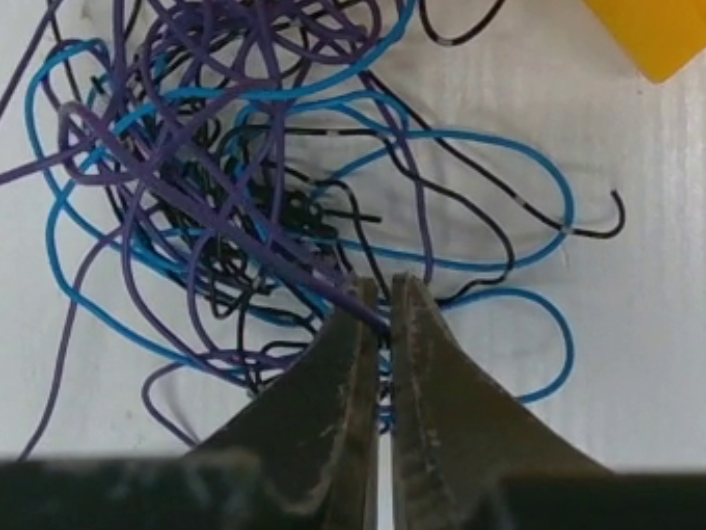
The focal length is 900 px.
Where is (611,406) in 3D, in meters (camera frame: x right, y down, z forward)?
(0.065, 0.035, 0.227)

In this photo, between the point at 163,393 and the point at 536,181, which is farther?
the point at 163,393

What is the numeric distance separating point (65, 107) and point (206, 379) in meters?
0.083

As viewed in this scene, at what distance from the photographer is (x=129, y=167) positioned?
222 millimetres

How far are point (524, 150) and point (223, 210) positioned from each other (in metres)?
0.075

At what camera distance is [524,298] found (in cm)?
22.7

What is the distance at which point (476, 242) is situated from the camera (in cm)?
22.8

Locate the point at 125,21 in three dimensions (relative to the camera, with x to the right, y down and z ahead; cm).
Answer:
(-6.1, -6.6, 23.9)

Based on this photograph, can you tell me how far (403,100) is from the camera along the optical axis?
0.741ft

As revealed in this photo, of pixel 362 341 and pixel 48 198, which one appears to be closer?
pixel 362 341

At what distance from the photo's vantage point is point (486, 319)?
23.1 cm

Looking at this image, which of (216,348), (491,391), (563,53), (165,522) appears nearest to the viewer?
(165,522)

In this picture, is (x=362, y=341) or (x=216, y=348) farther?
(x=216, y=348)

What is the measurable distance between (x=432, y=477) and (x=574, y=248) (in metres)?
0.158

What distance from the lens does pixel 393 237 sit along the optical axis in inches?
9.17

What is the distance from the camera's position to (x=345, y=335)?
115mm

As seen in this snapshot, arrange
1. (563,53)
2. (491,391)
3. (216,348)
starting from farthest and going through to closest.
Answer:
(216,348)
(563,53)
(491,391)

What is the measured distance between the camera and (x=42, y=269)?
261 millimetres

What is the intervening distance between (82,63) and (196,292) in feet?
0.233

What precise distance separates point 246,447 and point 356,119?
15.5 centimetres

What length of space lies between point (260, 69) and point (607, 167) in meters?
0.089

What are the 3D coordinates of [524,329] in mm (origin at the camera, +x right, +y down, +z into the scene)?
(44, 16, 229)

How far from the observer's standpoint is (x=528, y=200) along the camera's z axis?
0.223 m
